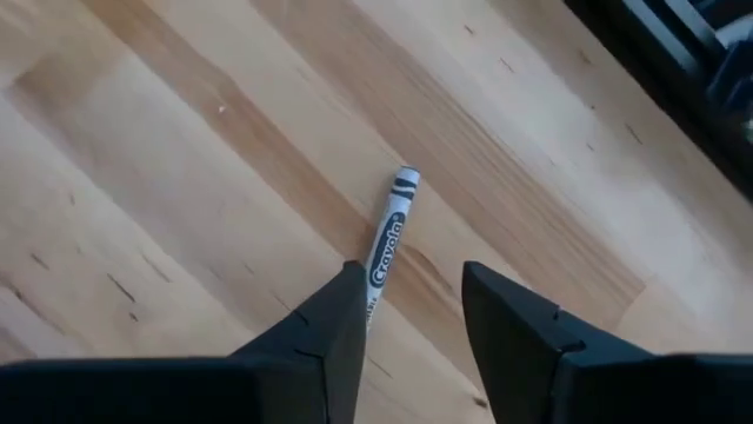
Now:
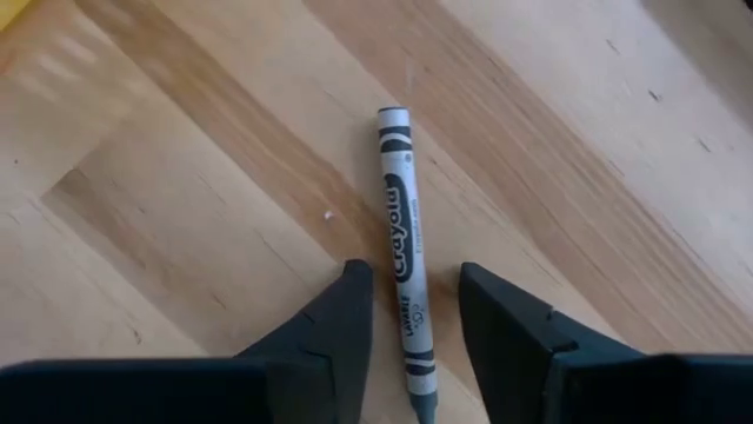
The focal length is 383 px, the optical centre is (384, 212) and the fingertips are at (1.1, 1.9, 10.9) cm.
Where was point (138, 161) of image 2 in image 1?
[80, 70]
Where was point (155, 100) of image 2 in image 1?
[95, 28]
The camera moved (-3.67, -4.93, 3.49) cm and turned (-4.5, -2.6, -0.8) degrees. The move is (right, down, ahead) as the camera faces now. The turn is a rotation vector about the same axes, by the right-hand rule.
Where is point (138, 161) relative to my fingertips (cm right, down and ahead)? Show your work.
Same point in image 1: (80, 70)
Lens distortion: small
With the camera's turn undone = (80, 70) rotated by (4.5, 2.6, 0.8) degrees = (100, 36)
Disparity in y = 36 - 161 = -125 px
Pixels from centre = 36 - 212 = -176 px
Depth = (focal length * move down - pixels from centre * move ahead) / disparity = (383 * (-4.93) - (-176) * 3.49) / (-125) = (-1888.19 - (-614.24)) / (-125) = -1273.95 / (-125) = 10.2 cm
Right of the camera = (x - centre x) * depth / focal length = (138 - 384) * 10.2 / 383 = -6.6 cm
Down from the camera = (y - centre y) * depth / focal length = (161 - 212) * 10.2 / 383 = -1.4 cm
Offset = (right, down, depth) - fingertips = (-6.6, -1.4, 10.2) - (1.1, 1.9, 10.9) = (-7.7, -3.3, -0.7) cm
Between the fingers? no
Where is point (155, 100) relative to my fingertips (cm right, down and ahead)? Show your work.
Same point in image 1: (95, 28)
Lens distortion: small
With the camera's turn undone = (95, 28) rotated by (4.5, 2.6, 0.8) degrees = (113, -8)
Disparity in y = -8 - 100 = -108 px
Pixels from centre = -8 - 212 = -220 px
Depth = (focal length * move down - pixels from centre * move ahead) / disparity = (383 * (-4.93) - (-220) * 3.49) / (-108) = (-1888.19 - (-767.8)) / (-108) = -1120.39 / (-108) = 10.4 cm
Right of the camera = (x - centre x) * depth / focal length = (155 - 384) * 10.4 / 383 = -6.2 cm
Down from the camera = (y - centre y) * depth / focal length = (100 - 212) * 10.4 / 383 = -3.0 cm
Offset = (right, down, depth) - fingertips = (-6.2, -3.0, 10.4) - (1.1, 1.9, 10.9) = (-7.3, -4.9, -0.5) cm
Between the fingers? no
